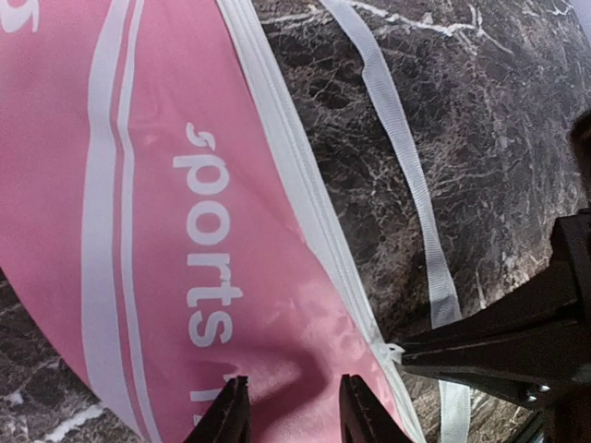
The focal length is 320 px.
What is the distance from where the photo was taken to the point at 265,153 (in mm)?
117

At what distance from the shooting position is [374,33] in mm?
147

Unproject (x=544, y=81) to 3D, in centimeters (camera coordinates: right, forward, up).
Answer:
(23.9, 20.7, 13.1)

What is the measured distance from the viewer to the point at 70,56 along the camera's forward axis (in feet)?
0.305

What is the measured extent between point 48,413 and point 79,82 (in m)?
0.140

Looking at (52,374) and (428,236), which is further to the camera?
(428,236)

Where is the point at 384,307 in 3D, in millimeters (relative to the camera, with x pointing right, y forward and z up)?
(46, 143, -41)

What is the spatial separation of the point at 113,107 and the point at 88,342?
0.279 feet

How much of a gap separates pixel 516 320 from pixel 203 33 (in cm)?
16.6

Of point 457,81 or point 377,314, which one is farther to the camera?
point 457,81

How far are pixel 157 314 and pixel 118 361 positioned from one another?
0.082 feet

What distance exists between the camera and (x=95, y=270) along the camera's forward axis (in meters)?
0.094

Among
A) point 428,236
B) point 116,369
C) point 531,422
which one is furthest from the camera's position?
point 531,422

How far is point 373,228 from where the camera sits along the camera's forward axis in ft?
0.465

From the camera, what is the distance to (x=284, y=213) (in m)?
0.117

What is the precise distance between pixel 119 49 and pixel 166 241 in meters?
0.079

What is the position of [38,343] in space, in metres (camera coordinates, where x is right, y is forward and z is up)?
(-0.104, 0.096, -0.050)

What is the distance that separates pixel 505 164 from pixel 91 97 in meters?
0.233

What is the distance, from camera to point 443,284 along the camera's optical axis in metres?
0.155

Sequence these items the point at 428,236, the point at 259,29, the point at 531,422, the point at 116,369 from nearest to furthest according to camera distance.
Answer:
the point at 116,369
the point at 259,29
the point at 428,236
the point at 531,422

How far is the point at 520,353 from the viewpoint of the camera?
3.32 inches

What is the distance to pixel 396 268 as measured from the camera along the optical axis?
0.476ft

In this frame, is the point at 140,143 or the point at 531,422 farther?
the point at 531,422
